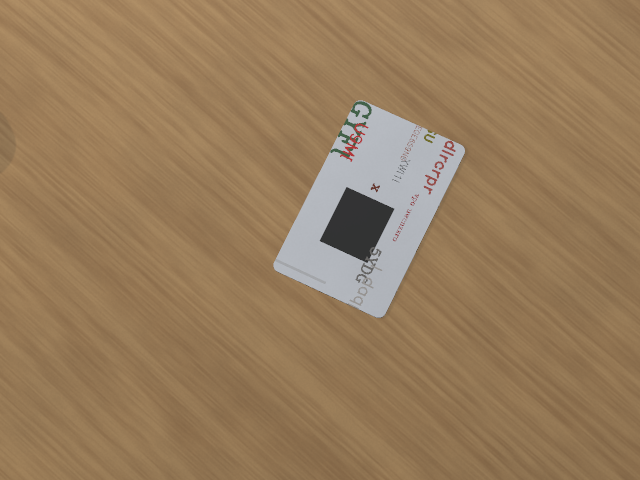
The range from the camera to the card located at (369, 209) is 4 feet.
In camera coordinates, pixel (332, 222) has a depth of 4 feet.
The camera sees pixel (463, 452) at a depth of 4 feet.
